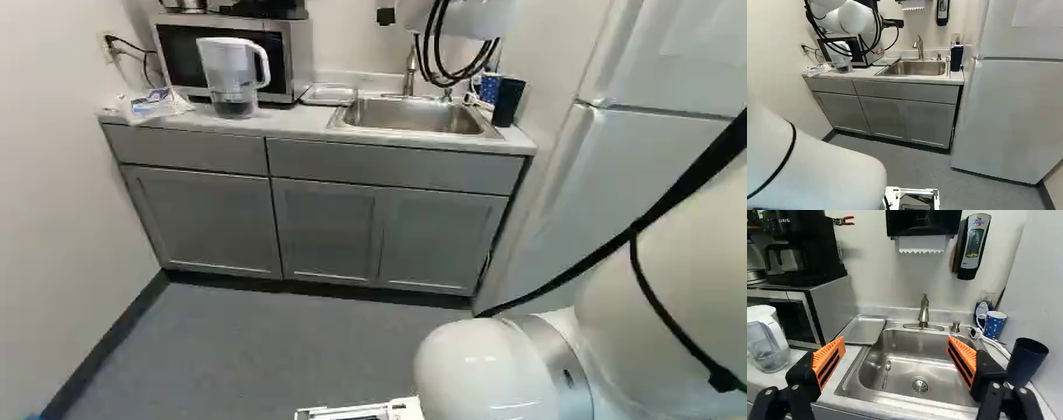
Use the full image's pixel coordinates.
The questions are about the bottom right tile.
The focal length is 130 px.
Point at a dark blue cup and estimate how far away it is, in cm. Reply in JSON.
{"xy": [1026, 361], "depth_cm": 41.3}
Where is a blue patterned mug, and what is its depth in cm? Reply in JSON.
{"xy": [994, 325], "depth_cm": 67.0}
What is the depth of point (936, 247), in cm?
56.7
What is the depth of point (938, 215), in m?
0.487
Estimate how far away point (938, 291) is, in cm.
83.0
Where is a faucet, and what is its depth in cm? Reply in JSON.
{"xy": [925, 312], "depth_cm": 76.9}
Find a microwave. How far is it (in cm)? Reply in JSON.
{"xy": [798, 310], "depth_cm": 55.1}
